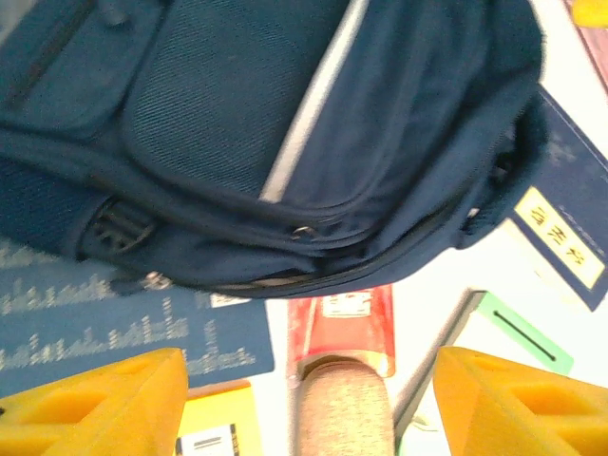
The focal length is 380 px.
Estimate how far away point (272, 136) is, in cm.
21.5
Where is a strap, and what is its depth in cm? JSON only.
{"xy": [520, 165], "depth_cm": 23.9}
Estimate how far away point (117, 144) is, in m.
0.215
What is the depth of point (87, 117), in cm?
20.9
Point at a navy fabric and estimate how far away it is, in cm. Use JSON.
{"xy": [148, 111], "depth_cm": 20.6}
